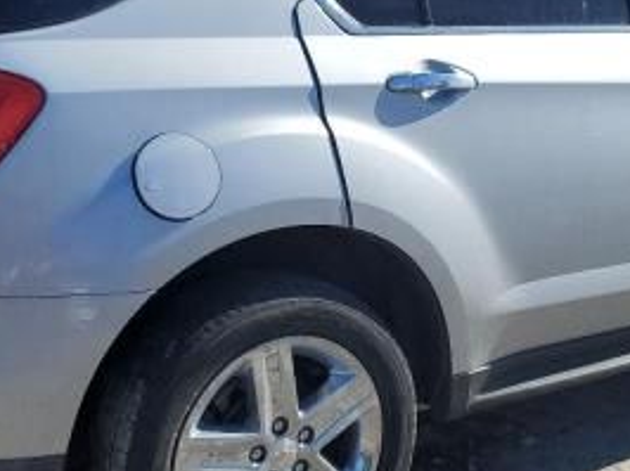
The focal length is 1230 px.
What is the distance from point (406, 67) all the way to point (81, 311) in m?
0.96

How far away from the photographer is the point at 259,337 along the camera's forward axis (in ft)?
8.81

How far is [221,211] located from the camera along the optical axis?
2578 millimetres

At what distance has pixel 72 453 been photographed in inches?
107

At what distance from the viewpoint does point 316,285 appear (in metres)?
2.81

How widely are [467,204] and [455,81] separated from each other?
0.30 meters

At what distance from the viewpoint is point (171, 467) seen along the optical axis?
2649mm

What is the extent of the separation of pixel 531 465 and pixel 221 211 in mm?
1573

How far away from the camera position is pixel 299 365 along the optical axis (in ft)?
9.37

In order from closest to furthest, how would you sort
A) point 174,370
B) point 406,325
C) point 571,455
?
point 174,370 → point 406,325 → point 571,455

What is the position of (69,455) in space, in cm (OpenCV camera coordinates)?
(-53, 48, 271)

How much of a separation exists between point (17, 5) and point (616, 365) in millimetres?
1934

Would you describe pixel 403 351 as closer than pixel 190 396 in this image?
No

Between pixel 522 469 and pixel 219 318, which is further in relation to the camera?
pixel 522 469

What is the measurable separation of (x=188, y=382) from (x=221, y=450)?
206mm

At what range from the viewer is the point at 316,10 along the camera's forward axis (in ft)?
9.23

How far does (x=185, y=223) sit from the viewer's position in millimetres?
2540

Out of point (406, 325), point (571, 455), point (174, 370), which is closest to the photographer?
point (174, 370)

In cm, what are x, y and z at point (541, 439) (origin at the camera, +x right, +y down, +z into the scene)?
(71, 64, 386)

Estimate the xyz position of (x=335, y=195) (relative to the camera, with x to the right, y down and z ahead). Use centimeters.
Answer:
(5, -9, 272)

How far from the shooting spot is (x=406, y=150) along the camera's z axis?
2856 millimetres

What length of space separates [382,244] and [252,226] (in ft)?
1.29

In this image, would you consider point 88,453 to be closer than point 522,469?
Yes
